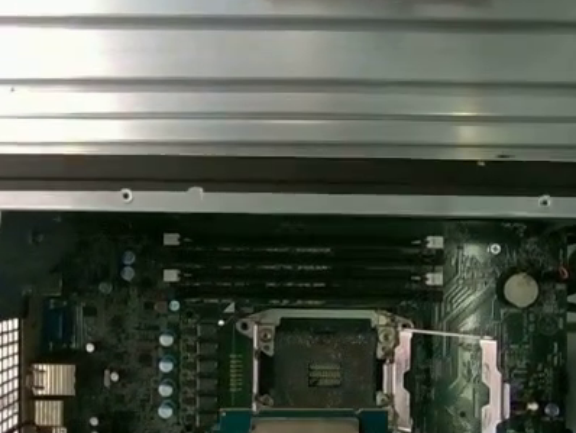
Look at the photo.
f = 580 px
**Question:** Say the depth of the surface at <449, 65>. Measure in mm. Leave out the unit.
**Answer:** 372

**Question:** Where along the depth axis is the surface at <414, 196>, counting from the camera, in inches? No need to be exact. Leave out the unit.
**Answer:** 7

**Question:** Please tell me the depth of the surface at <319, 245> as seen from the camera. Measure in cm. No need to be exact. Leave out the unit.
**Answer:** 34

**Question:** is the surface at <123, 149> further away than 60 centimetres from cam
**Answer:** nope

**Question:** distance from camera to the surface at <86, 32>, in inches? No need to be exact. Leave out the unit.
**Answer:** 14

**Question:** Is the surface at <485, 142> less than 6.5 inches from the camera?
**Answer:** nope

